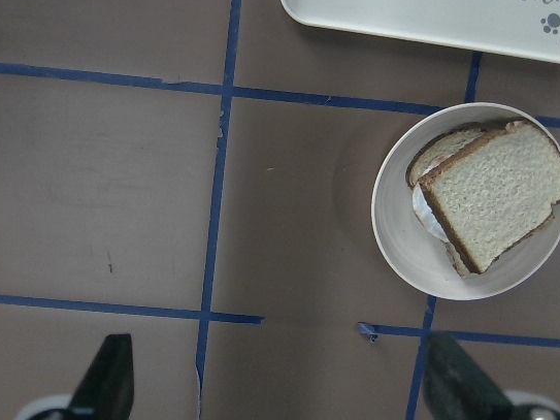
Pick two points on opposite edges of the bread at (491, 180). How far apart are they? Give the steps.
Real span ≈ 11.0 cm
Edge pixels: (467, 145), (529, 233)
Span in pixels = √((529 − 467)² + (233 − 145)²) = 108 px
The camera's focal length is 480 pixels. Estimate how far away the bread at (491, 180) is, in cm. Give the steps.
Depth = focal length × real span ÷ span in pixels = 480 × 11.0 ÷ 108 = 48.9 cm
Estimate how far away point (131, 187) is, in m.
0.486
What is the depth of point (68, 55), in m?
0.460
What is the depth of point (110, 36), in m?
0.458
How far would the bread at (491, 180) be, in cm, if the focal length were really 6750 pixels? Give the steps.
Depth = focal length × real span ÷ span in pixels = 6750 × 11.0 ÷ 108 = 687.5 cm
